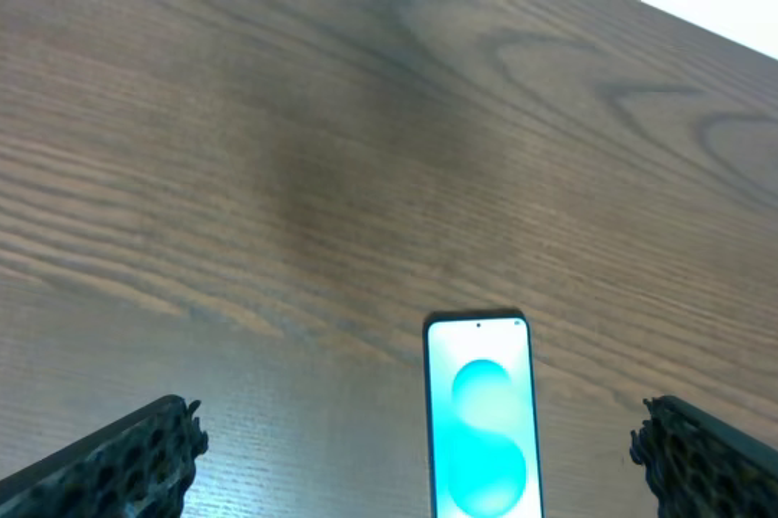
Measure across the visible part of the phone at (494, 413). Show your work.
True span ≈ 7.4 cm
Edge pixels: (428, 417), (535, 412)
Span in pixels = √((535 − 428)² + (417 − 412)²) = 107 px
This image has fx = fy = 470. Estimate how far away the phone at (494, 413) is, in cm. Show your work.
Distance from the camera = focal length × true span ÷ span in pixels = 470 × 7.4 ÷ 107 = 32.5 cm
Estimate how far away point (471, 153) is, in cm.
34.9
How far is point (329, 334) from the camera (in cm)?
30.3
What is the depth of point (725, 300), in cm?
38.7
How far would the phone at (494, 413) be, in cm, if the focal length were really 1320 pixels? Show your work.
Distance from the camera = focal length × true span ÷ span in pixels = 1320 × 7.4 ÷ 107 = 91.3 cm
